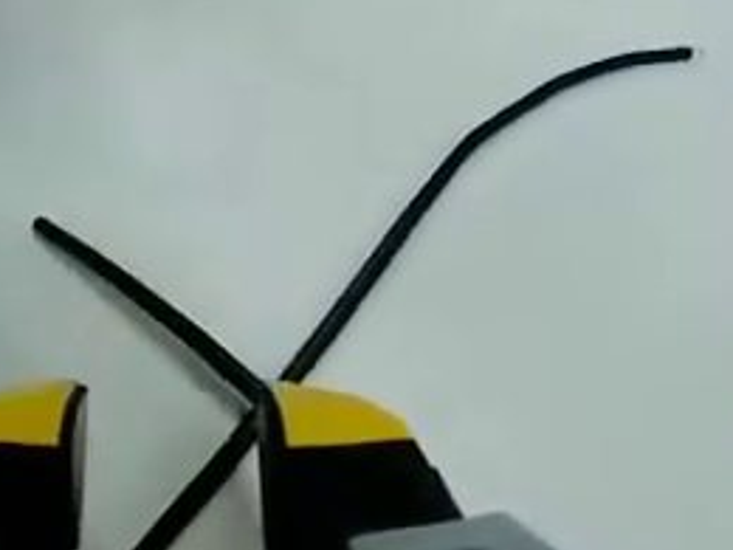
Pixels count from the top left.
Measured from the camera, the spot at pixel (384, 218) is 20.7 cm away.
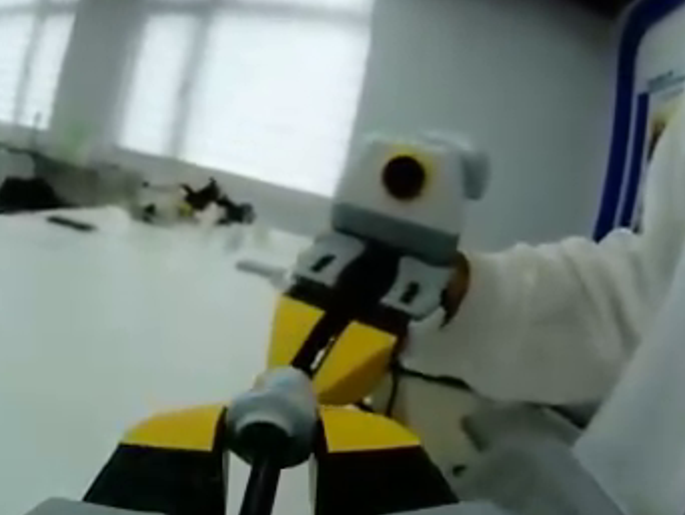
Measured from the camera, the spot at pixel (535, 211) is 226.5 cm away.
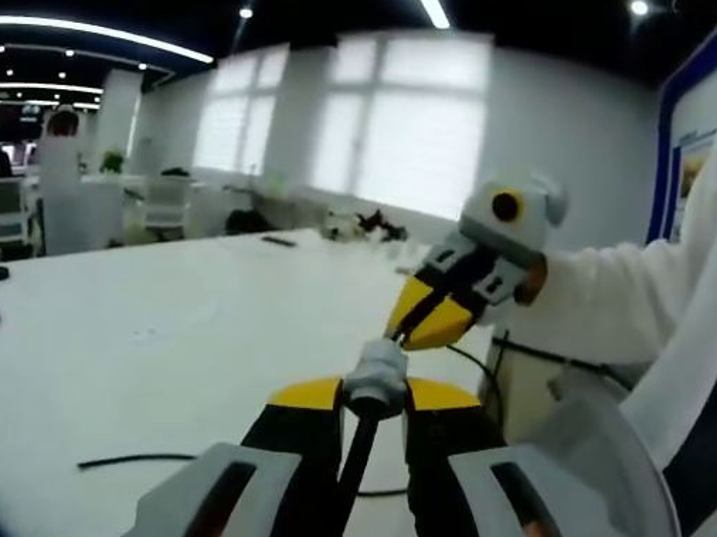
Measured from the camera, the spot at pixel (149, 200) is 229.9 cm away.
